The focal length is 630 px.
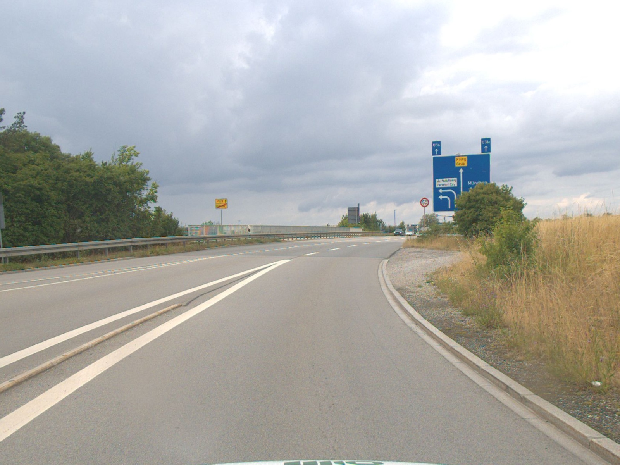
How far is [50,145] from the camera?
157 ft

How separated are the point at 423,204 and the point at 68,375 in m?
36.2

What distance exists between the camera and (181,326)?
10.0 m

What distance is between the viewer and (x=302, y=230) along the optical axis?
71.1 metres

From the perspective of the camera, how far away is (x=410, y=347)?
27.6 ft

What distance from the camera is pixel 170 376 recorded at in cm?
671

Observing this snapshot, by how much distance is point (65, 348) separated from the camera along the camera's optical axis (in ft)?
27.0

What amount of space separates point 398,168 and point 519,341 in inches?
1352

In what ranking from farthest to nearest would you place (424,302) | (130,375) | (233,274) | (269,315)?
(233,274)
(424,302)
(269,315)
(130,375)

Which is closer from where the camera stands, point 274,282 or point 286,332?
point 286,332

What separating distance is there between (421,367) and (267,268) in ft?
53.0

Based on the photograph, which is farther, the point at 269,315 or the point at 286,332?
the point at 269,315

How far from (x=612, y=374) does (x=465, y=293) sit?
6.33 meters

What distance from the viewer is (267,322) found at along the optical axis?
10585 mm

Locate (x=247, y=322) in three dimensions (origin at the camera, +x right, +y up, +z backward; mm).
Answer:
(-1053, -1446, -10499)

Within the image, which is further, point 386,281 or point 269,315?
point 386,281

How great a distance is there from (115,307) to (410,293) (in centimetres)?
653

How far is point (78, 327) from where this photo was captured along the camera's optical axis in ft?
32.4

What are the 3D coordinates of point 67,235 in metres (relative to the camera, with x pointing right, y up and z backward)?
(-12.70, -0.15, -32.57)

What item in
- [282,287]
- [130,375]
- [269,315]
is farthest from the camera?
[282,287]

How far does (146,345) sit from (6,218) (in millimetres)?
23929

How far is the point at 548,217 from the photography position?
32395 mm

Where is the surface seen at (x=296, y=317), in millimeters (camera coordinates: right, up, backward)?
(-243, -1447, -11111)
